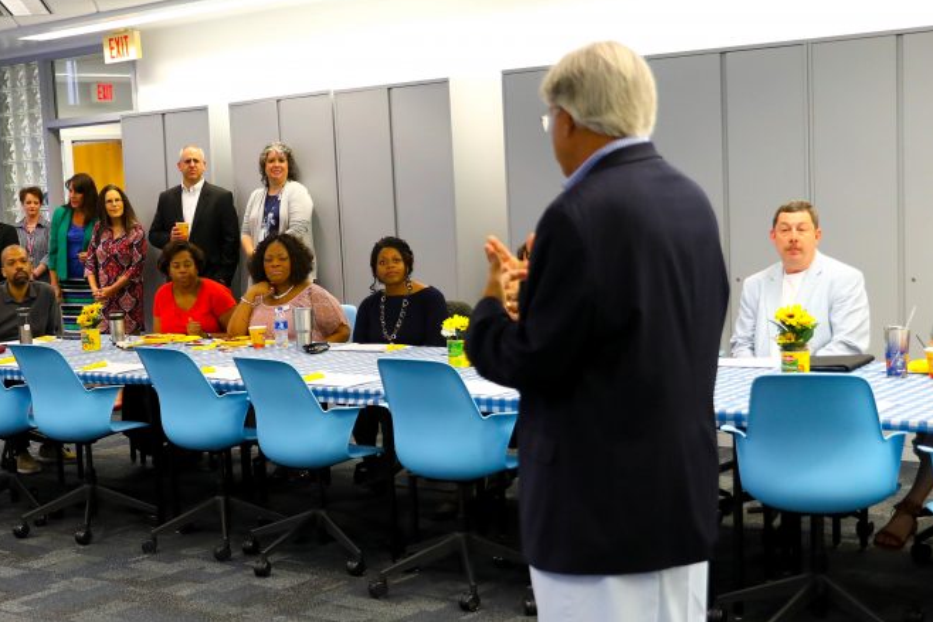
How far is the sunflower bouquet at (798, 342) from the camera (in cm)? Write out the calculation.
Endpoints: (795, 304), (795, 372)
True size: about 24.6 cm
Apparent size = 372 - 304 = 68 px
Focal length: about 1450 px
Depth = focal length * true size / apparent size = 1450 * 24.6 / 68 = 524.6 cm
